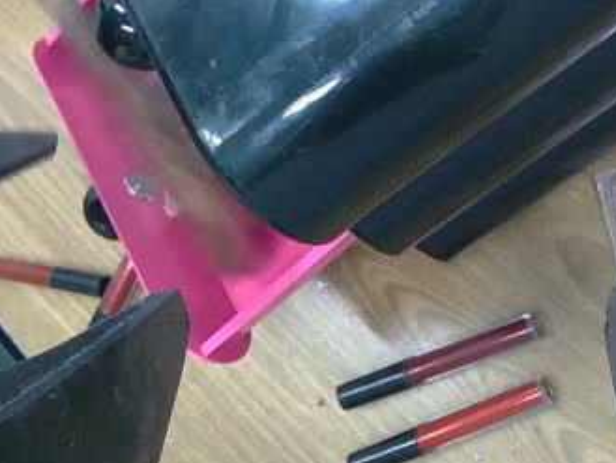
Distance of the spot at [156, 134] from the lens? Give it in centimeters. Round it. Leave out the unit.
35

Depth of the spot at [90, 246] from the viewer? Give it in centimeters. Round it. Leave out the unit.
46

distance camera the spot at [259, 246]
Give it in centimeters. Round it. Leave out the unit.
33

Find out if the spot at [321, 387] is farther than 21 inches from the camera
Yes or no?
no

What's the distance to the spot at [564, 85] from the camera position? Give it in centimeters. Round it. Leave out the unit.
22

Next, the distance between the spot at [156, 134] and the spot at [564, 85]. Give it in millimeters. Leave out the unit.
197

